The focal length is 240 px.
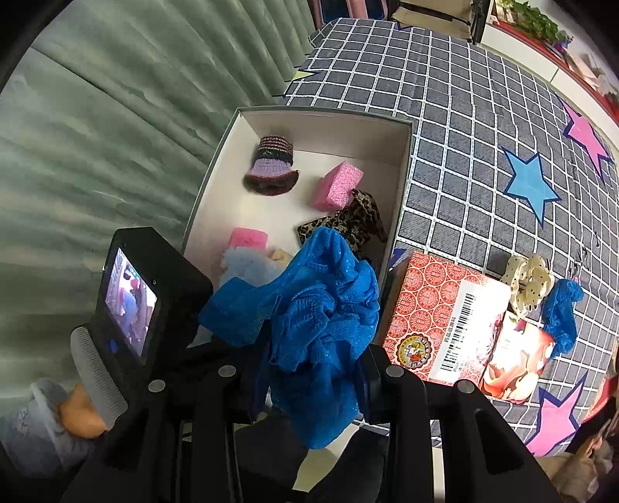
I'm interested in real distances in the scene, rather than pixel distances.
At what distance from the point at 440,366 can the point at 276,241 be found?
244 mm

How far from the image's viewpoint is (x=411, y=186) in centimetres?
27.8

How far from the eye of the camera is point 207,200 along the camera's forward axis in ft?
0.811

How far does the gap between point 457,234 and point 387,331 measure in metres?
0.205

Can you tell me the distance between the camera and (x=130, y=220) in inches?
24.14

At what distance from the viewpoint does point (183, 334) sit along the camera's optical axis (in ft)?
0.338

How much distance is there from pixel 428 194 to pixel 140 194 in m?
0.786

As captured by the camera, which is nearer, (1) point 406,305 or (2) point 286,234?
(1) point 406,305

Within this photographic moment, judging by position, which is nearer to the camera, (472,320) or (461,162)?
(472,320)

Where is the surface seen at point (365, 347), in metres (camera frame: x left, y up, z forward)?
(-0.021, -0.034, 0.091)

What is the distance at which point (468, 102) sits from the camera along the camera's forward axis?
0.264 m

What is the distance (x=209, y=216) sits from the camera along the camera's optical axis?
25.8 centimetres

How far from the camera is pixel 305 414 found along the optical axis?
0.282 feet

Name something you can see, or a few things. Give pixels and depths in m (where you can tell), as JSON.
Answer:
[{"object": "crumpled blue mesh cloth", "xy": [310, 310]}, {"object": "checked cloth", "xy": [464, 128], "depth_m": 0.267}]

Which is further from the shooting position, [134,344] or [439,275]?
[439,275]

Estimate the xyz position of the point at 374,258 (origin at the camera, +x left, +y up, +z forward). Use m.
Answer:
(-0.066, 0.006, 0.247)

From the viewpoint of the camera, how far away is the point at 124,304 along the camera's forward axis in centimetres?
10.4
